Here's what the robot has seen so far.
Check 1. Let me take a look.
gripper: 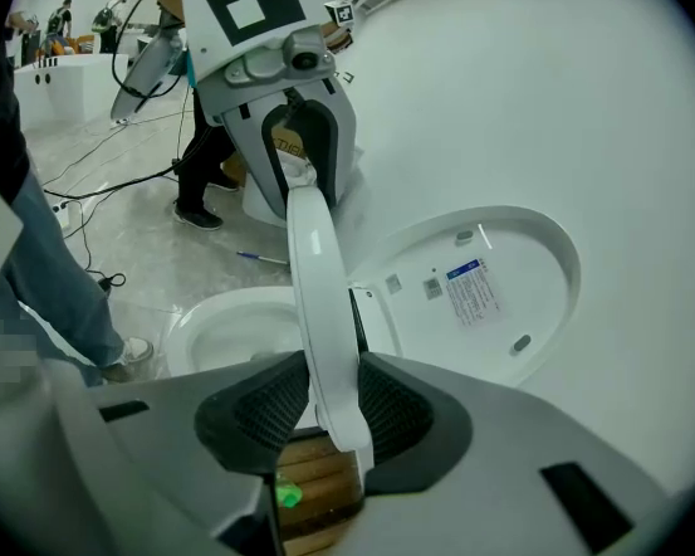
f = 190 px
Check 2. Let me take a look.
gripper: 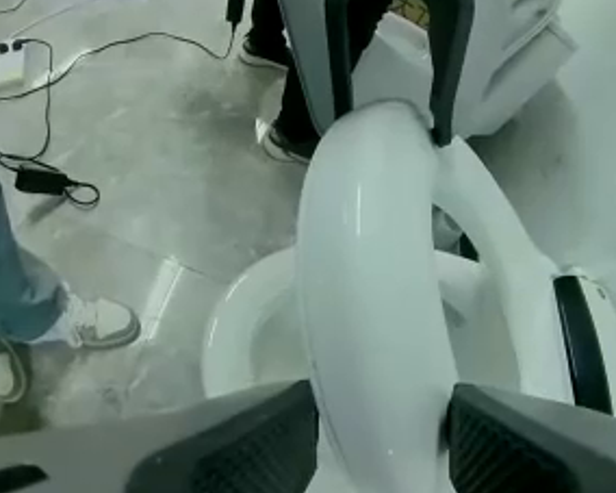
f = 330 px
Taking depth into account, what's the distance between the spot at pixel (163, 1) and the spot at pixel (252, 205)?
around 1.153 m

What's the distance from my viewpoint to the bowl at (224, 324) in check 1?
around 0.476 m

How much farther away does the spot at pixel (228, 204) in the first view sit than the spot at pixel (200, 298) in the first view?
around 0.351 m

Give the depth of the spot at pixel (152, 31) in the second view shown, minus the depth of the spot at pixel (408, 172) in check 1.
0.410 m

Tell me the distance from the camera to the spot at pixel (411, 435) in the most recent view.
around 0.101 m

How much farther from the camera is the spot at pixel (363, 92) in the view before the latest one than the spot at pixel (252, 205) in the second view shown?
0.319 m

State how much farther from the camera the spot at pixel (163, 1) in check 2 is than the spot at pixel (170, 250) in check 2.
around 0.473 m

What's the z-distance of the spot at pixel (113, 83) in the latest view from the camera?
around 0.971 m

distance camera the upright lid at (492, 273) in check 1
around 0.371 m

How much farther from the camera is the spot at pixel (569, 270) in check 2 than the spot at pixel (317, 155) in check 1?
0.252 m

